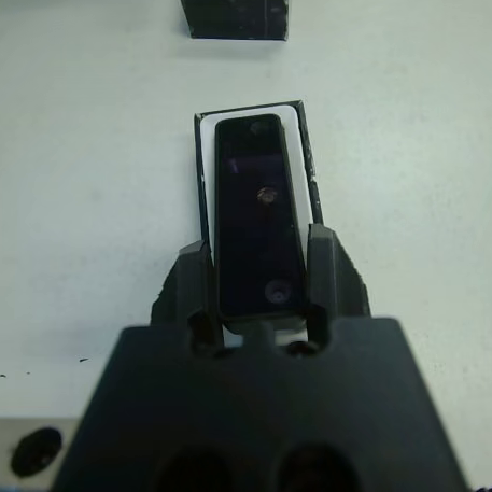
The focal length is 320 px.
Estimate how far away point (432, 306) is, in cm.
14.3
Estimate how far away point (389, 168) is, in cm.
16.0
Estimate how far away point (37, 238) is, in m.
0.156
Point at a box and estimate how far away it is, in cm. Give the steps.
Position in the image: (226, 6)
Endpoints: (183, 7), (289, 7)
Apparent size = 289 - 183 = 106 px
Physical size ~ 5.5 cm
Distance = focal length * physical size / apparent size = 320 * 5.5 / 106 = 16.6 cm
